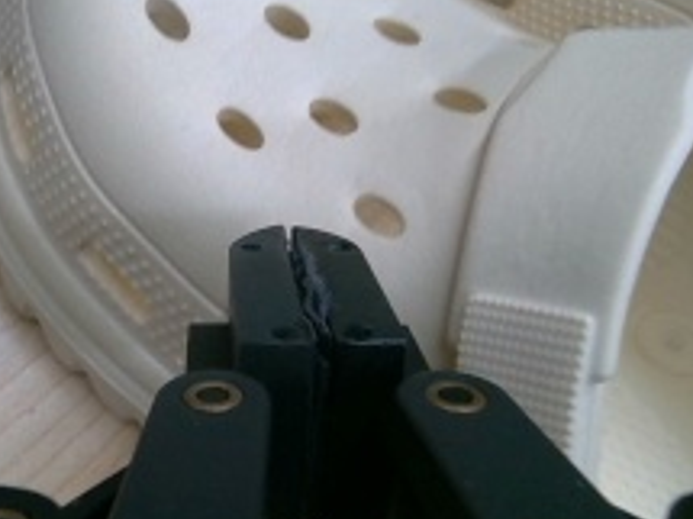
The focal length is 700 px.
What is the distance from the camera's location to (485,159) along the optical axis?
11.6cm

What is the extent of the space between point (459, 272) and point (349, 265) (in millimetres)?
24

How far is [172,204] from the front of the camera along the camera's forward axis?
112 millimetres

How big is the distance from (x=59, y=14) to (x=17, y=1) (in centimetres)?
1.3

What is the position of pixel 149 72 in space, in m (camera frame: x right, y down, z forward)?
(-0.034, -0.033, 0.119)

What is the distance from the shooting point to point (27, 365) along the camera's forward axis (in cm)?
14.5

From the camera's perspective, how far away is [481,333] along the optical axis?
0.106 m

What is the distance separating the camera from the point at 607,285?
0.102m

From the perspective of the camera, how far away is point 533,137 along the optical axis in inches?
4.43

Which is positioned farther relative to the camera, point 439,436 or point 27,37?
point 27,37

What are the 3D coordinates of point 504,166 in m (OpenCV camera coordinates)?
(0.023, -0.014, 0.112)

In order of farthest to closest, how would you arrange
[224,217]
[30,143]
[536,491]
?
[30,143]
[224,217]
[536,491]

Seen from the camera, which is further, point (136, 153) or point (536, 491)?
point (136, 153)

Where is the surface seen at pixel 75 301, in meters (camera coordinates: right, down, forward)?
(-0.052, 0.008, 0.129)

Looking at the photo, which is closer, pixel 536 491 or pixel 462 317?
pixel 536 491

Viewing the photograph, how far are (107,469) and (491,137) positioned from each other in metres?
0.103

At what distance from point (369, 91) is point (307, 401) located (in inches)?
2.35

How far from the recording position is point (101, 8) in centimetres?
11.9

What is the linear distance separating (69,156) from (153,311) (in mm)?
32

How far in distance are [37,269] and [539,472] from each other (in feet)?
0.338

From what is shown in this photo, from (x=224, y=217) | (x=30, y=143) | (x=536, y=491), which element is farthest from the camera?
(x=30, y=143)

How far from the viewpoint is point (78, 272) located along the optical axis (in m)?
0.127

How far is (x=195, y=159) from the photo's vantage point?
0.113 meters
